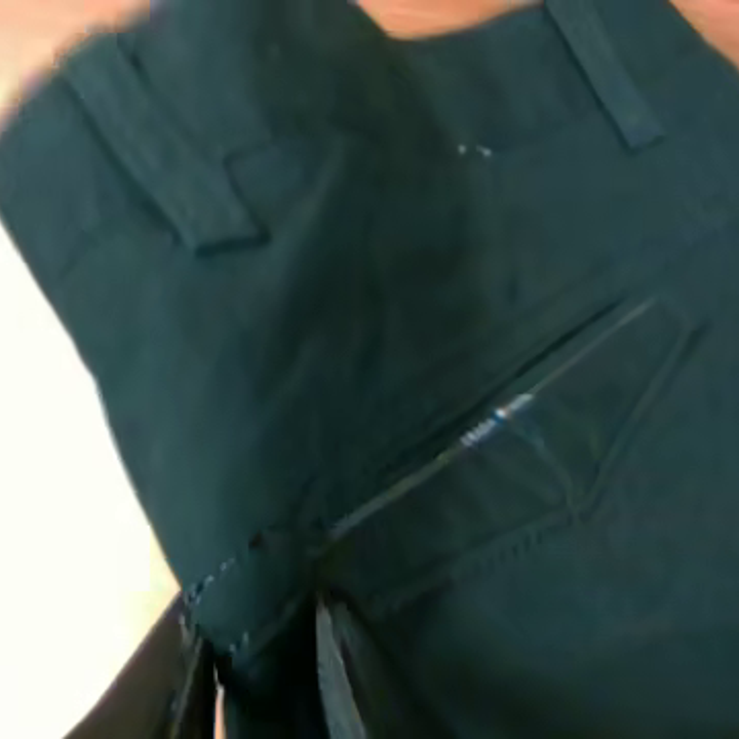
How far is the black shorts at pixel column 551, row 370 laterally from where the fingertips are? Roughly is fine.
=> right: 8 centimetres
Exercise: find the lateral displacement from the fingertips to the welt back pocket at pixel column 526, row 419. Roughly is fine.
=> right: 7 centimetres
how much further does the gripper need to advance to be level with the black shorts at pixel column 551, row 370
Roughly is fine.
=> 11 centimetres
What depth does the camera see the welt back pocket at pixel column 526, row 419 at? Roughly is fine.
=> 20 centimetres
